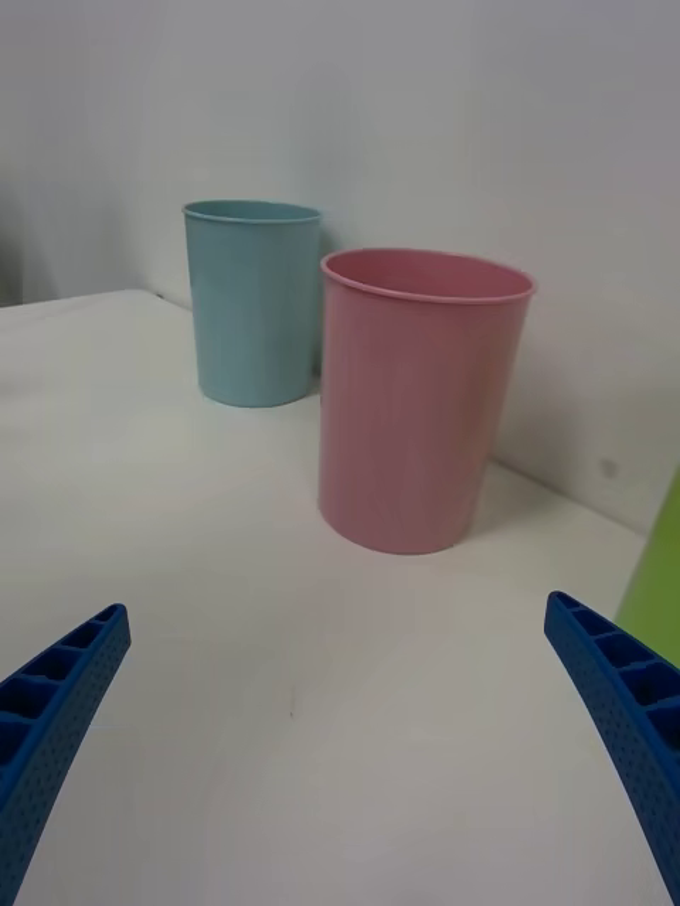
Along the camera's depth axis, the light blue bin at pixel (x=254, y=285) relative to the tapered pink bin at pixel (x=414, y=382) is farther.
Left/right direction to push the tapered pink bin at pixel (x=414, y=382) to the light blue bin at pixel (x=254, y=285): left.
